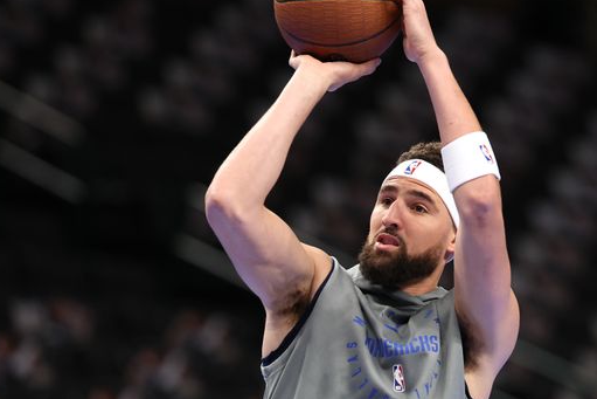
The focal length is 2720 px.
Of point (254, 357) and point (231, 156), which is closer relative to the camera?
point (231, 156)

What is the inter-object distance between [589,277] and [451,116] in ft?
64.0

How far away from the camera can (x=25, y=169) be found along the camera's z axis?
76.5 ft

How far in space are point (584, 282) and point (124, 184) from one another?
4921 millimetres

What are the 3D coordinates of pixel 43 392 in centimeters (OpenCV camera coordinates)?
(-176, 133, 1880)

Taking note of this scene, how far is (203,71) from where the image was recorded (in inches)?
1026

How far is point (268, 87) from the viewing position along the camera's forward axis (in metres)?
26.3

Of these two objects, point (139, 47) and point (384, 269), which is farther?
point (139, 47)

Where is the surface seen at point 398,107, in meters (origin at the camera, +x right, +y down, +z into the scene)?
(1.02, -0.93, 27.51)

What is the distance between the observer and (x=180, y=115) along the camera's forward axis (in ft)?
81.6

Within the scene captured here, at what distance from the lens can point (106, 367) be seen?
65.2 ft

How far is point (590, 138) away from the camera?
1149 inches

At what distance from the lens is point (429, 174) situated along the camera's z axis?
6.31 metres

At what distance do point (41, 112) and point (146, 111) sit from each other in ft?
5.63

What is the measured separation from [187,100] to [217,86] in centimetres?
76

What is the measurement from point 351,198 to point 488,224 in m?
18.2

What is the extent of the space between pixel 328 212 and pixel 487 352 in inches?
683

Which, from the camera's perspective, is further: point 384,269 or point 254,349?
point 254,349

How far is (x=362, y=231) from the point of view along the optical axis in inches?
932

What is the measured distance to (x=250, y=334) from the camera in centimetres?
2198

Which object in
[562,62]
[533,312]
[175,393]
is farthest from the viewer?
[562,62]

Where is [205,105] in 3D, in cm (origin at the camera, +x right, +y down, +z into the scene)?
(-87, -87, 2542)

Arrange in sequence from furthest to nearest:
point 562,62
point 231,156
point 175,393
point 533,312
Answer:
point 562,62
point 533,312
point 175,393
point 231,156
